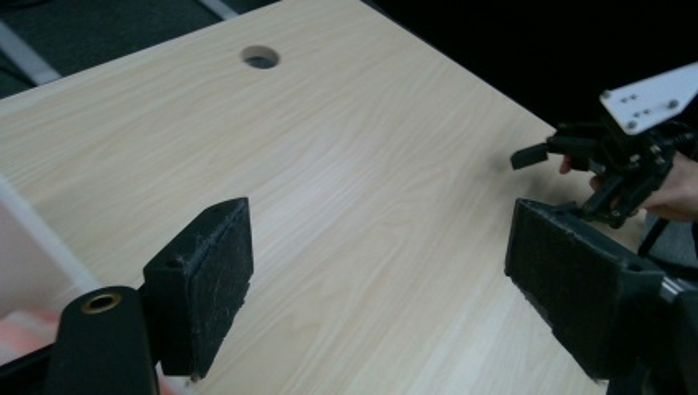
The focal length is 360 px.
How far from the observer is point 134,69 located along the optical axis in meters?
0.40

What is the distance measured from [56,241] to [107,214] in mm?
39

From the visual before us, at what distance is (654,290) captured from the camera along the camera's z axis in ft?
0.21

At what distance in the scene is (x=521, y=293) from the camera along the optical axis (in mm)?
356

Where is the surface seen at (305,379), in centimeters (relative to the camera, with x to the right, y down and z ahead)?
(-3.3, 13.7, 26.8)

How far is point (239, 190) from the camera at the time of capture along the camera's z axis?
0.34 meters

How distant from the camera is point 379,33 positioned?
1.838 ft

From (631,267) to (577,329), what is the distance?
17 mm

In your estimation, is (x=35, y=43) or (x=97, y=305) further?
(x=35, y=43)

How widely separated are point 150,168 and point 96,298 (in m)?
0.31

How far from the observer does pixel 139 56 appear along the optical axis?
16.10 inches

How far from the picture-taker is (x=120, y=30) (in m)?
1.30

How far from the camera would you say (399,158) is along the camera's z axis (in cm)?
42.1

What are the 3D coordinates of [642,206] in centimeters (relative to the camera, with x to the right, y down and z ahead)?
(29.3, 0.9, 35.3)

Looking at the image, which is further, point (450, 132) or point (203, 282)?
point (450, 132)

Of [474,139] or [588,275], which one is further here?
[474,139]

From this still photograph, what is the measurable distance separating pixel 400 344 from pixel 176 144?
0.28 meters

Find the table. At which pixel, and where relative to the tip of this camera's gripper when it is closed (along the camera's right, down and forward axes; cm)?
[346,190], offset (-1.2, -1.6, 26.3)
